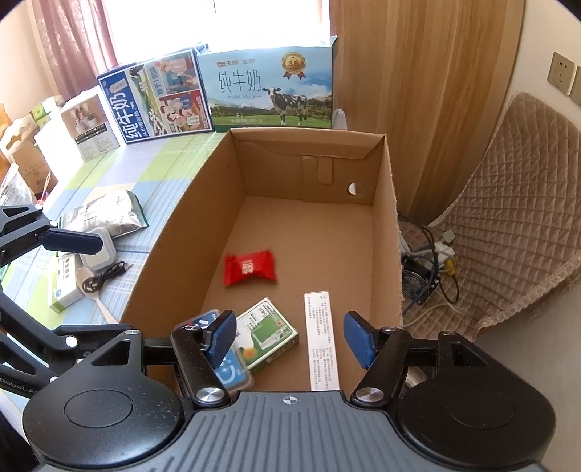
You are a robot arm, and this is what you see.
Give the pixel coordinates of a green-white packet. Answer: <271, 332>
